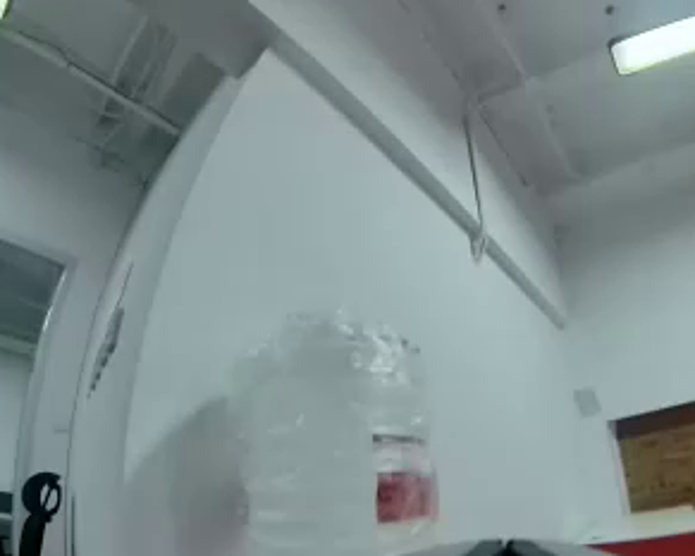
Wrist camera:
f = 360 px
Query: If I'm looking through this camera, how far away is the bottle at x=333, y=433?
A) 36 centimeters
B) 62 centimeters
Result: A) 36 centimeters
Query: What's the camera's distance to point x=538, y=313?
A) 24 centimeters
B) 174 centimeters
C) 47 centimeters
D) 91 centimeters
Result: B) 174 centimeters
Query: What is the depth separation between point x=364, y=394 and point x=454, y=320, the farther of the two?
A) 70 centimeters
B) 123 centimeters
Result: A) 70 centimeters
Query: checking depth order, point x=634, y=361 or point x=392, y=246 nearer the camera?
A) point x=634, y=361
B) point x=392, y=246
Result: B) point x=392, y=246
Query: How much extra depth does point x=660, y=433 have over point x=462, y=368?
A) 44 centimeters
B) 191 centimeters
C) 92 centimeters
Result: A) 44 centimeters
